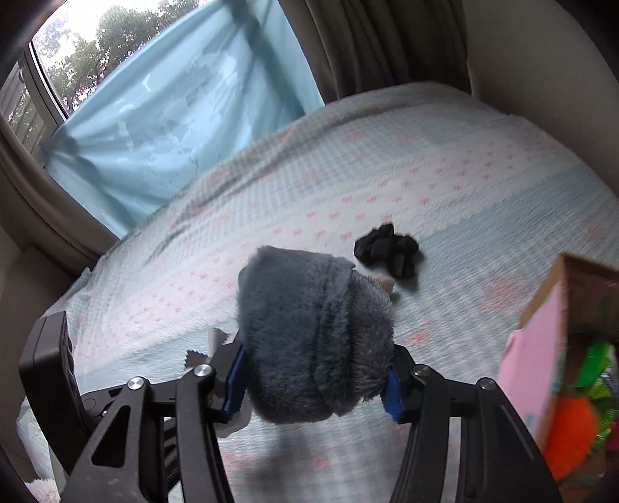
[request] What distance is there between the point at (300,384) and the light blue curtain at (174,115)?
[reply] about 101.0 cm
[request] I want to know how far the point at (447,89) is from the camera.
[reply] about 46.1 cm
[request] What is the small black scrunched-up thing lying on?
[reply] A patterned bed sheet
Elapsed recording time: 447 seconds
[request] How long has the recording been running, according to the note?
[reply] The recording has been running for 447 seconds.
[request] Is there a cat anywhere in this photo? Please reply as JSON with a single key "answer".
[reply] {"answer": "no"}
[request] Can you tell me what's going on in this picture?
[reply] A black gripper is holding a fluffy grey item above a bed with a pale patterned sheet, with a window and an open box nearby.
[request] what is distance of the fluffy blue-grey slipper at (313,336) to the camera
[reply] about 9.2 cm
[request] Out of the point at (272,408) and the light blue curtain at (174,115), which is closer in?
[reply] the point at (272,408)
